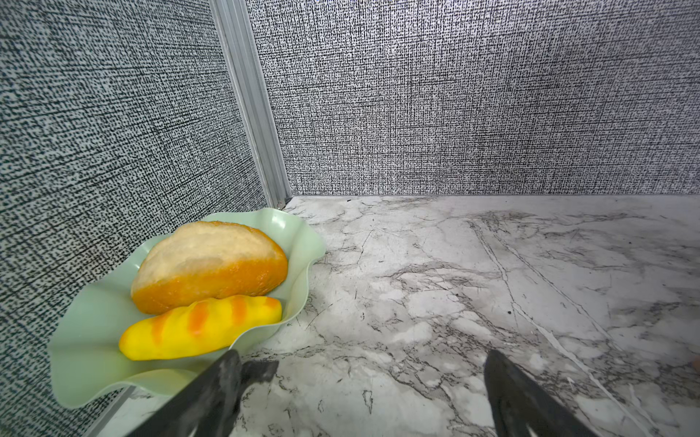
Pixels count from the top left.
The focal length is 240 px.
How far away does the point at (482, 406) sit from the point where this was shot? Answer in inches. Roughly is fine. Roughly 3 inches
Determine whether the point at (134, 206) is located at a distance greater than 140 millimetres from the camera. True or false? True
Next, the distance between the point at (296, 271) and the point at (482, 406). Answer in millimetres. Roughly 224 millimetres
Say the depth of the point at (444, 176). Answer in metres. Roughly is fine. Roughly 0.47 metres
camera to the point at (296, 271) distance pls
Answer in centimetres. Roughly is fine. Roughly 28 centimetres
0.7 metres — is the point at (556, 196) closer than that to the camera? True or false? True
